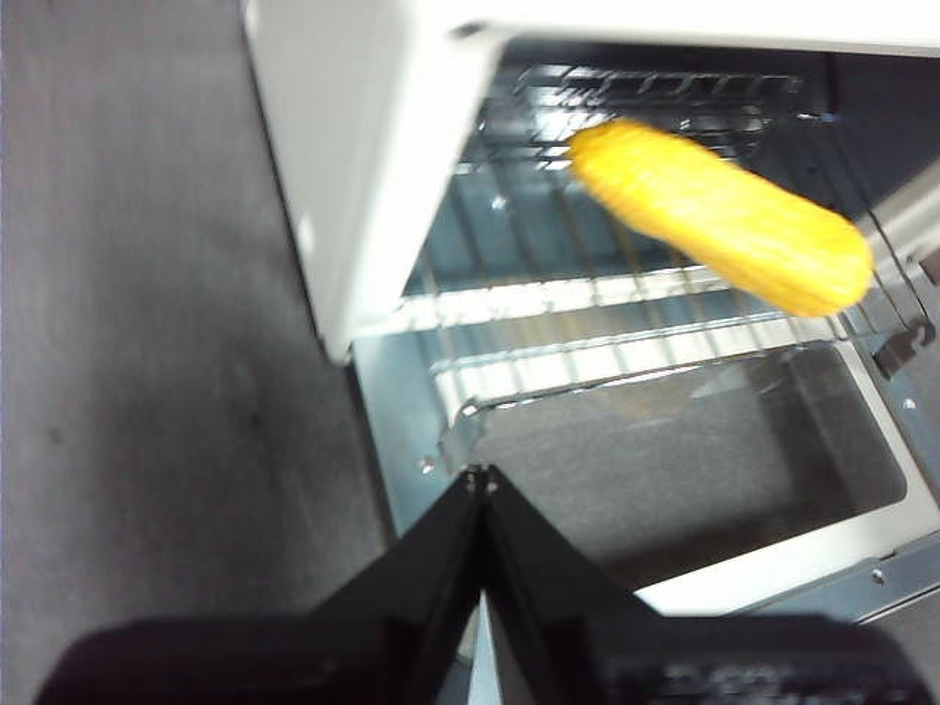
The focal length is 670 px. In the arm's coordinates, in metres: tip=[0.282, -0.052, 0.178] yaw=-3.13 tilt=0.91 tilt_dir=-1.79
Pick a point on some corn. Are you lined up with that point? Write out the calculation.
Corn: pixel (721, 219)
Spot straight below the gripper: (364, 635)
Error right in the image ≈ 0.097 m
Error up in the image ≈ 0.121 m
Image right, in the arm's axes = (cos(yaw), sin(yaw)) = (cos(-3.13), sin(-3.13)) = (-1.000, -0.012)
Image up, in the arm's axes = (-sin(yaw), cos(yaw)) = (0.012, -1.000)
Move = error right * image right + error up * image up = 0.097 * (-1.000, -0.012) + 0.121 * (0.012, -1.000) = (-0.096, -0.122) m
New position = tip + move = (0.282, -0.052) + (-0.096, -0.122) = (0.186, -0.174) m
Length of the move = sqrt((-0.096)^2 + (-0.122)^2) = 0.155 m
Lined up (within 0.02 m)? 0.155 >= 0.02, so no
